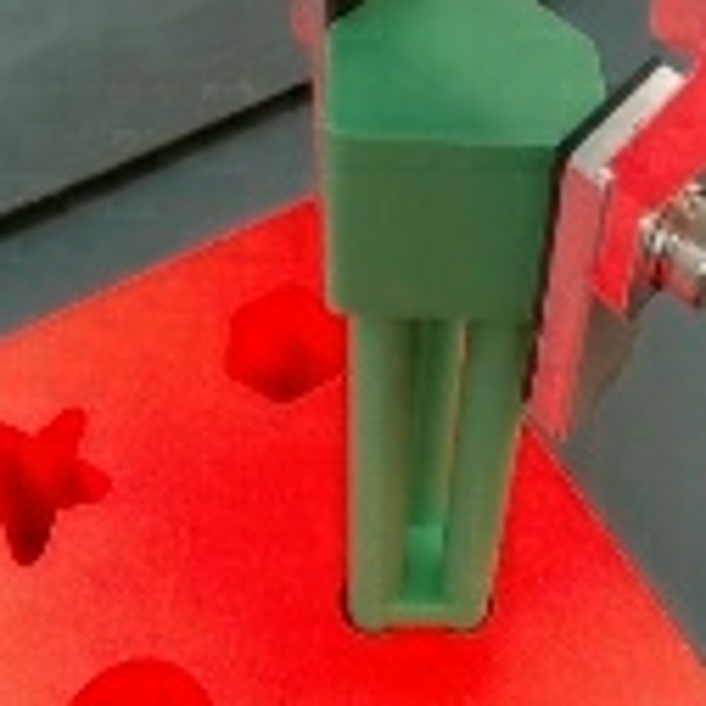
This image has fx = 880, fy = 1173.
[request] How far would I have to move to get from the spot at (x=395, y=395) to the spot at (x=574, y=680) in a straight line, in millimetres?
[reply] About 69 mm
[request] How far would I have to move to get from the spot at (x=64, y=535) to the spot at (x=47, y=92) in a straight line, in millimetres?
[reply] About 184 mm
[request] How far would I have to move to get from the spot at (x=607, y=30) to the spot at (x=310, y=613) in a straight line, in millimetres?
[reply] About 318 mm
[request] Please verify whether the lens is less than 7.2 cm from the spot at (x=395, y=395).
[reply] Nope
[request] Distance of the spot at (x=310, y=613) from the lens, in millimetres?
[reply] About 194 mm
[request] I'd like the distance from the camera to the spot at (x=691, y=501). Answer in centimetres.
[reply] About 26.9 cm
